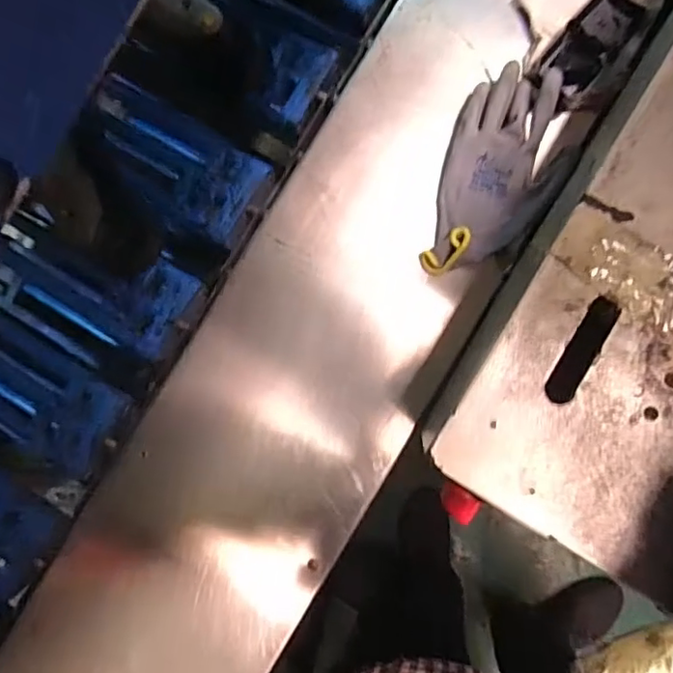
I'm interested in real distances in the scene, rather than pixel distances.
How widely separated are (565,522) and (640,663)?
0.295 ft

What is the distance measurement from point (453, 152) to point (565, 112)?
0.116m

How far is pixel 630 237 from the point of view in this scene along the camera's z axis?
392 mm

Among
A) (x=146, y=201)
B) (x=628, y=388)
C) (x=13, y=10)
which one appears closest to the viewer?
(x=13, y=10)

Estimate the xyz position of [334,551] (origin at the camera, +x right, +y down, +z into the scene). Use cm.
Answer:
(-0.1, 20.0, 56.5)

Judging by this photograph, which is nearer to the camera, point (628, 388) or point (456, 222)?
point (628, 388)

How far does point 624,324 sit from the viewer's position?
390 millimetres

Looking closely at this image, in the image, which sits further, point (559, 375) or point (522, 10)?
point (522, 10)

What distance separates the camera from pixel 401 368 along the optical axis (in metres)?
0.567

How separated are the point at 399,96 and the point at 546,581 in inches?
40.72

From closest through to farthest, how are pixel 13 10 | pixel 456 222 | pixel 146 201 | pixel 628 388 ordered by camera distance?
1. pixel 13 10
2. pixel 628 388
3. pixel 456 222
4. pixel 146 201

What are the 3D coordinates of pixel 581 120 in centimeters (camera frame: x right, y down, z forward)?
(24.1, -21.3, 56.2)

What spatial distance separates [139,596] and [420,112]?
54.4cm

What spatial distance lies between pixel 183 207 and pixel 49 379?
8.88 inches

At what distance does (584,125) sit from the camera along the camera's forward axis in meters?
0.559

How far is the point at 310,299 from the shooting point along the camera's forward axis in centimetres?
57.8

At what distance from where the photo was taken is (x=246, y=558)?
576 millimetres

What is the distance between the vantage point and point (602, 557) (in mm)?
384

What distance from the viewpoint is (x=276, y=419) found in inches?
22.89

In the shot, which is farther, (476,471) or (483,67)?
(483,67)

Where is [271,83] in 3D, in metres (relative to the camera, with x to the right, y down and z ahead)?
(-0.068, -0.267, 0.610)

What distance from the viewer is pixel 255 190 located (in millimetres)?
610

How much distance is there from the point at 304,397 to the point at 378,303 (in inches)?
4.59
